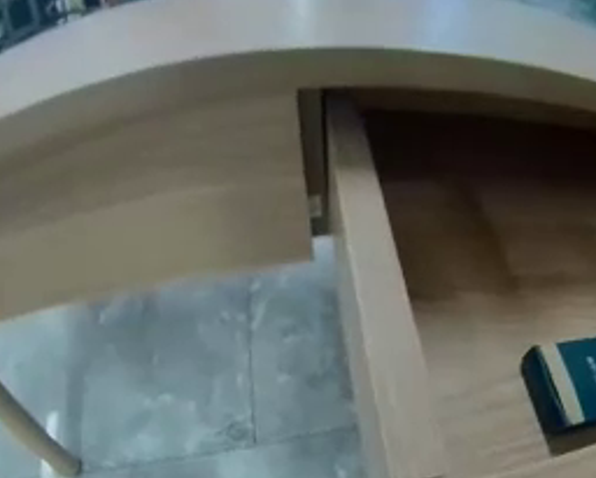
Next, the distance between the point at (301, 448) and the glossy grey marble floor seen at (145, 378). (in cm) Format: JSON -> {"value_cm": 29.0}
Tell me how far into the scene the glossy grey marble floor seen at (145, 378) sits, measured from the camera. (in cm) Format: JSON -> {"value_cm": 56.2}
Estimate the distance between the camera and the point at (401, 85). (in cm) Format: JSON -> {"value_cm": 13.4}
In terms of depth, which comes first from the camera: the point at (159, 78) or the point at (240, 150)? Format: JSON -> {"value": "point at (159, 78)"}
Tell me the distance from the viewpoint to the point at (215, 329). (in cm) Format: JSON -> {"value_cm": 61.1}
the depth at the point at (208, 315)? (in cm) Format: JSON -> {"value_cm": 63.8}
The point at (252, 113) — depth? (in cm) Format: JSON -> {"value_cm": 15.0}
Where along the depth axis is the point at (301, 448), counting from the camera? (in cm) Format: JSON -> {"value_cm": 42.3}
